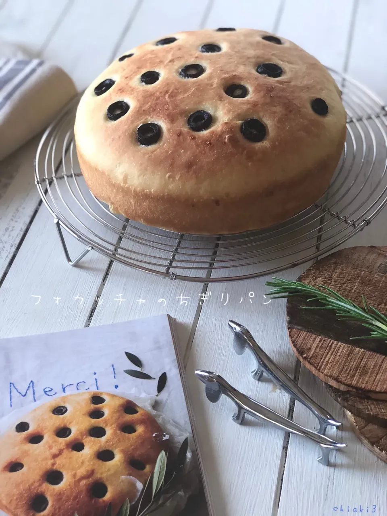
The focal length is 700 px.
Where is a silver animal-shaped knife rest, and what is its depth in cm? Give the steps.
Pixel: (262, 413)
Edge pixels: (195, 373), (338, 449)
Apparent span = sqrt((338 - 195)^2 + (449 - 373)^2) = 162 px
Physical span ≈ 9.3 cm
Distance = focal length * physical span / apparent span = 700 * 9.3 / 162 = 40.2 cm
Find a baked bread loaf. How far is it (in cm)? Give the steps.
Pixel: (210, 132)
Edge pixels: (76, 142), (344, 121)
Apparent span = sqrt((344 - 76)^2 + (142 - 121)^2) = 269 px
Physical span ≈ 17.3 cm
Distance = focal length * physical span / apparent span = 700 * 17.3 / 269 = 45.0 cm
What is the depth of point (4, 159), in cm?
56.0
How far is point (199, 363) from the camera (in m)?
0.442
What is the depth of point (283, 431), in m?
0.412
